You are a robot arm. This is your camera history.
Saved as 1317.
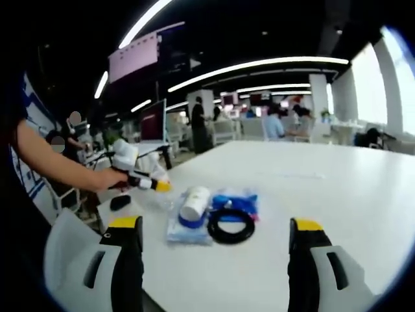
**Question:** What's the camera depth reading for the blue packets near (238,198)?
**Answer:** approx. 353 millimeters

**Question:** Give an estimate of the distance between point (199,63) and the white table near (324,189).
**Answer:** approx. 3696 millimeters

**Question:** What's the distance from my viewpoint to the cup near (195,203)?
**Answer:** approx. 312 millimeters

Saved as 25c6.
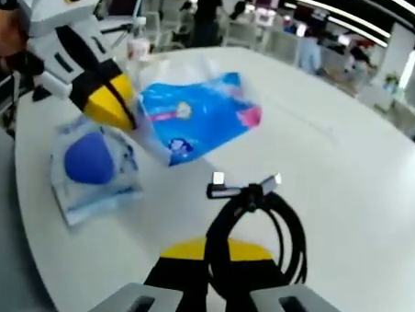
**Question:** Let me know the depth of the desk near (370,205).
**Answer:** approx. 252 millimeters

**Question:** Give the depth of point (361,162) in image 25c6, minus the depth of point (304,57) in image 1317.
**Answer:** -1971 millimeters

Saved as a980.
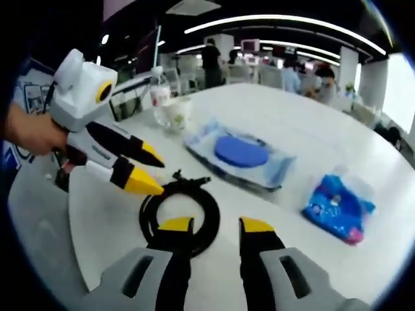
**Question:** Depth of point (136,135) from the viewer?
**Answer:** approx. 355 millimeters

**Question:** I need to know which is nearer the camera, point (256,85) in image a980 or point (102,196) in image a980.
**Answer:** point (102,196) in image a980

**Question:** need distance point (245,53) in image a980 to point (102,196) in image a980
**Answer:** approx. 3739 millimeters

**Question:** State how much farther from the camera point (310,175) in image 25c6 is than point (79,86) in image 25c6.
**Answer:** approx. 167 millimeters

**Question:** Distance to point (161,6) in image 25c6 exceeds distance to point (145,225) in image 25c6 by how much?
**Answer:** approx. 3806 millimeters

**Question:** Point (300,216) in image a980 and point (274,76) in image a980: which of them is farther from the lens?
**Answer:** point (274,76) in image a980

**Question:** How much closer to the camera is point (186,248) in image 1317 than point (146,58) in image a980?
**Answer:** 234 millimeters

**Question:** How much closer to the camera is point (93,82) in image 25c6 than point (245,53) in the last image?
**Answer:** 2486 millimeters

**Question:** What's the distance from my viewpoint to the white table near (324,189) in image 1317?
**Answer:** approx. 346 millimeters

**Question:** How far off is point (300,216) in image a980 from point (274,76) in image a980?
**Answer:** approx. 2070 millimeters

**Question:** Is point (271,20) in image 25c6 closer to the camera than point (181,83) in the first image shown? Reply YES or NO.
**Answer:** YES

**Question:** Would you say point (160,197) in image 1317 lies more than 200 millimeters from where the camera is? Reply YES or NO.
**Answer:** YES

